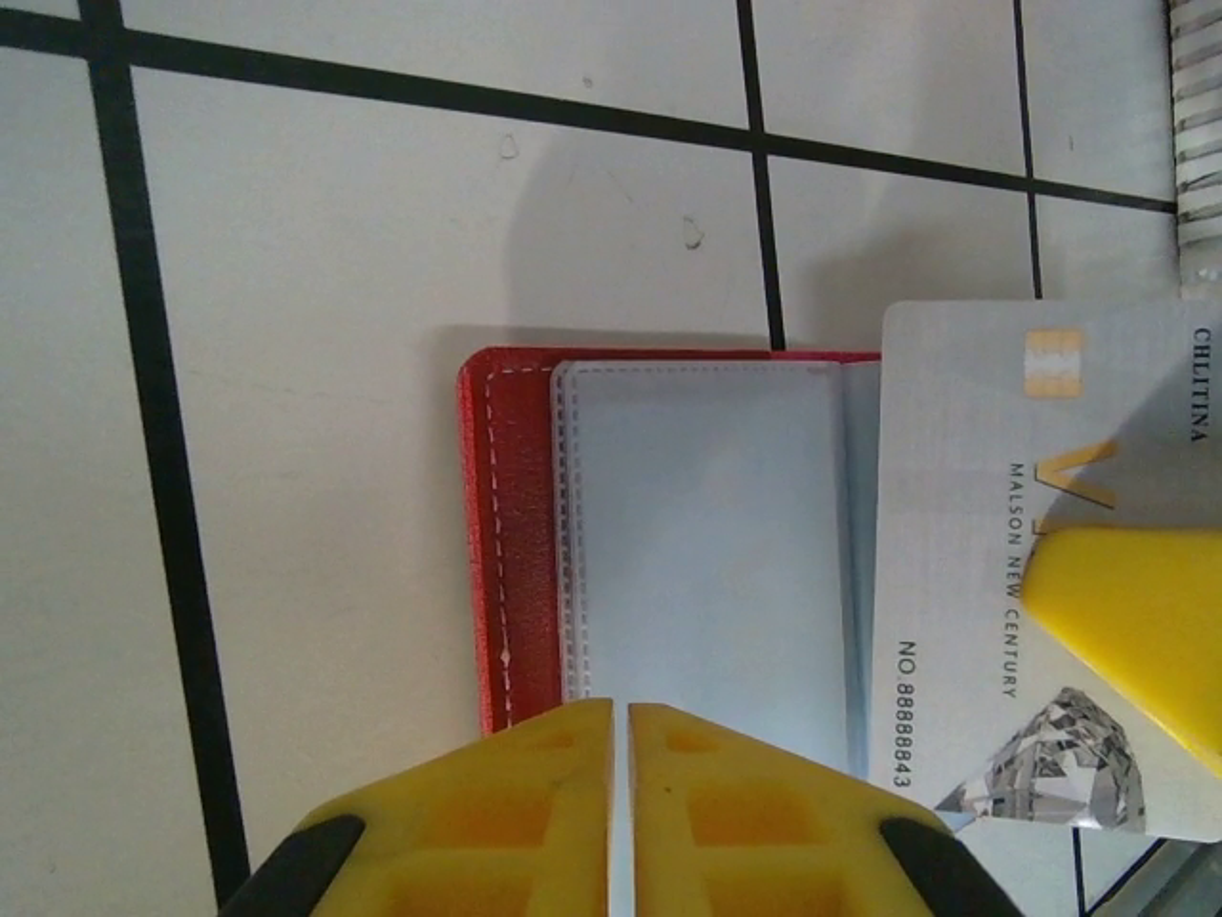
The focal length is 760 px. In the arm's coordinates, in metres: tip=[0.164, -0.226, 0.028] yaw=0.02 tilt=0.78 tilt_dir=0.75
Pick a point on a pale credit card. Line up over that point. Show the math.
Pale credit card: at (1037, 419)
Spot straight below the gripper: (553, 708)
Offset right in the image ≈ 0.069 m
Offset up in the image ≈ 0.043 m
Image right, in the arm's axes = (cos(yaw), sin(yaw)) = (cos(0.02), sin(0.02)) = (1.000, 0.020)
Image up, in the arm's axes = (-sin(yaw), cos(yaw)) = (-0.020, 1.000)
Move = offset right × image right + offset up × image up = 0.069 × (1.000, 0.020) + 0.043 × (-0.020, 1.000) = (0.068, 0.044) m
Goal = tip + move = (0.164, -0.226) + (0.068, 0.044) = (0.232, -0.182) m
Distance to move = √(0.068² + 0.044²) = 0.081 m
Lined up before moving (within 0.02 m)? 0.081 ≥ 0.02, so no
